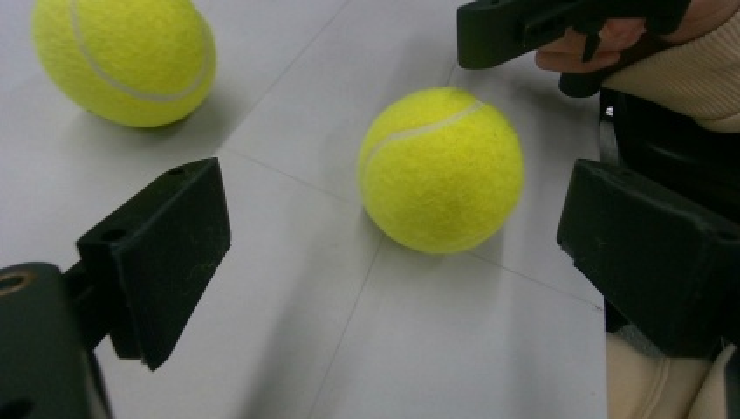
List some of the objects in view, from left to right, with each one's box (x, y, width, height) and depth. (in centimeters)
yellow tennis ball: [33, 0, 183, 127]; 14.4 cm
yellow tennis ball: [358, 87, 166, 166]; 12.8 cm

